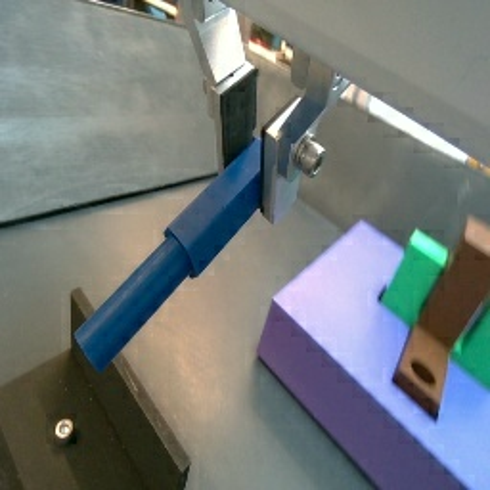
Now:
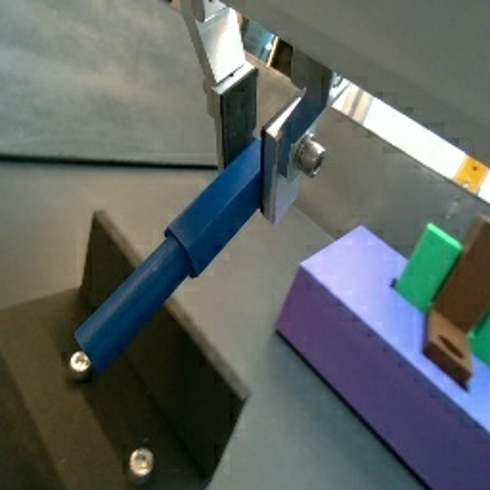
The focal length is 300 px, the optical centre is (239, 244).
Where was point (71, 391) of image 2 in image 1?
[57, 456]
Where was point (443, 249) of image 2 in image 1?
[425, 265]
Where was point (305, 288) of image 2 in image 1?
[276, 319]
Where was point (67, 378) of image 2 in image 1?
[54, 443]
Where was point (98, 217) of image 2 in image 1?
[74, 296]
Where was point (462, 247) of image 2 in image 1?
[445, 263]
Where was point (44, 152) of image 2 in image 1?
[47, 207]
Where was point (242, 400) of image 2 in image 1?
[182, 473]
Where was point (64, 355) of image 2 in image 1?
[53, 421]
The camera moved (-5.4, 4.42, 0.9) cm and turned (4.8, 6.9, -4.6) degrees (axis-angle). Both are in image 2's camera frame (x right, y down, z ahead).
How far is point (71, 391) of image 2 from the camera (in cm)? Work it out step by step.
In image 1: (57, 456)
Lens distortion: small, but non-square pixels can throw off triangulation
Depth by eye ≈ 14.3 cm
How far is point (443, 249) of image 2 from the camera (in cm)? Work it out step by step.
In image 1: (425, 265)
Lens distortion: small
Corrected for the turn = (425, 265) rotated by (-4.8, -6.9, 4.6) degrees = (377, 301)
Parallax in x = 377 - 443 = -66 px
Pixels from centre = 377 - 239 = 138 px
Depth = (focal length * move right - pixels from centre * move ahead) / parallax = (300 * (-5.4) - 138 * 0.9) / (-66) = (-1620 - 124.2) / (-66) = -1744.2 / (-66) = 26.4 cm
